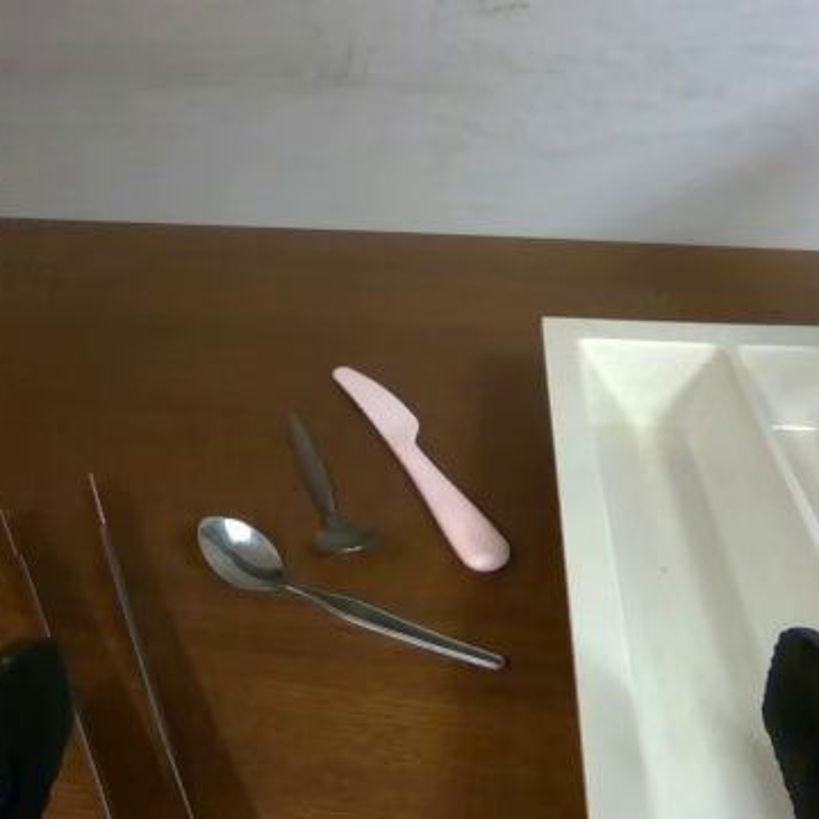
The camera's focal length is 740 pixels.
What distance is the thin metal utensil seen at (23, 569) from the camera at (inches)? Number only.
12.7
Estimate how much forward motion is left before the fingertips draw even with the spoon seen at (242, 556). Measure in inches. Number only.
7.7
How much further along its pointing direction must the tool tip go to reach the level of the tray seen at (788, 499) (inches)? Number only.
6.9
